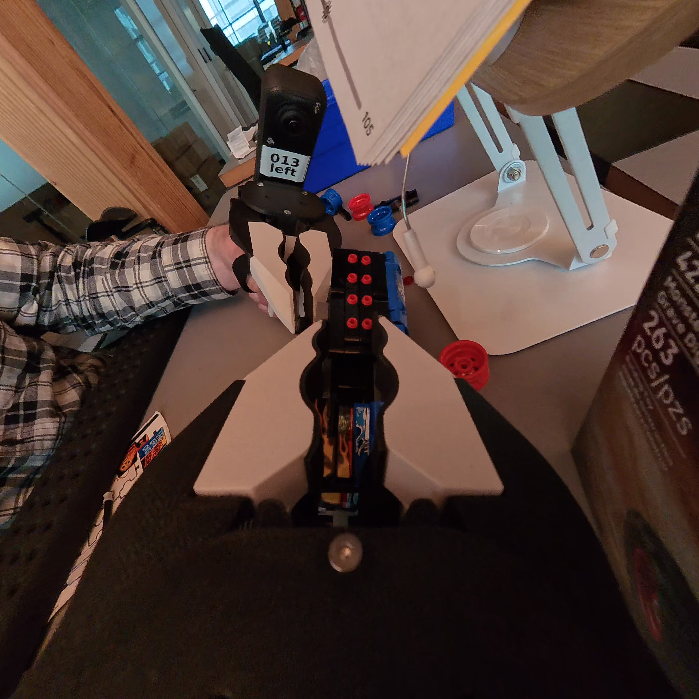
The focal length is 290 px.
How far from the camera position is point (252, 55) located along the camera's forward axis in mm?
3787

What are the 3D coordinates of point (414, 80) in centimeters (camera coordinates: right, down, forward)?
(1.3, -5.3, 5.8)

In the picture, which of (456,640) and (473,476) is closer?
(456,640)

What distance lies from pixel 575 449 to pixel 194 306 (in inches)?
18.50

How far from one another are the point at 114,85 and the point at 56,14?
563 millimetres

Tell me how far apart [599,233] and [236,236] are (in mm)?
244

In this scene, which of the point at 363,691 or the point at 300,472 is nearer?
the point at 363,691

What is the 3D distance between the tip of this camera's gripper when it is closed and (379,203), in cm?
29.0

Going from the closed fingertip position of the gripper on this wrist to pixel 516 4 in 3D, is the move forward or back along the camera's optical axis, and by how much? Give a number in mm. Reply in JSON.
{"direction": "back", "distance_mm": 108}

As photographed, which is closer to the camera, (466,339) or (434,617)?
(434,617)

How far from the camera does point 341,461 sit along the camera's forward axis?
5.08 inches

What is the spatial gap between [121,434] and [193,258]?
20.4cm

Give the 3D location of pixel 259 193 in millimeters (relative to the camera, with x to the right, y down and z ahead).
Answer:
(-77, -133, 250)

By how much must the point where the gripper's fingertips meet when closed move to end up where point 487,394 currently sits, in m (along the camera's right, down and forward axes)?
(0.090, 0.045, 0.041)

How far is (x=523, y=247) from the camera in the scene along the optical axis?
0.242 metres

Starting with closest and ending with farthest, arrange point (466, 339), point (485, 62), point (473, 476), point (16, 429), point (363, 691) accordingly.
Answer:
point (363, 691), point (473, 476), point (485, 62), point (466, 339), point (16, 429)

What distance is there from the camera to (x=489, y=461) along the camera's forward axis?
6.9 centimetres

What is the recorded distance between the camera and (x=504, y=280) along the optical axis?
0.238 meters

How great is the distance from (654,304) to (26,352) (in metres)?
0.520

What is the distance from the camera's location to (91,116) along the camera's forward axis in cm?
61.6

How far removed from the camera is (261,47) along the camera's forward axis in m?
3.842

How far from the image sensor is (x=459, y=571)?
47mm

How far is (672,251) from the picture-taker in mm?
62

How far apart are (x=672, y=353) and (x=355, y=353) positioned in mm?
104

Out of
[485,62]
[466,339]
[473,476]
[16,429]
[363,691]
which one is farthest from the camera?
[16,429]

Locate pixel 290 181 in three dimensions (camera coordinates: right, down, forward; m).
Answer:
(-0.054, -0.155, 0.270)

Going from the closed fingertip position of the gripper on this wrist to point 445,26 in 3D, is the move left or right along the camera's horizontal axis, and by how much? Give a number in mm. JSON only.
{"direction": "right", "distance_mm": 16}
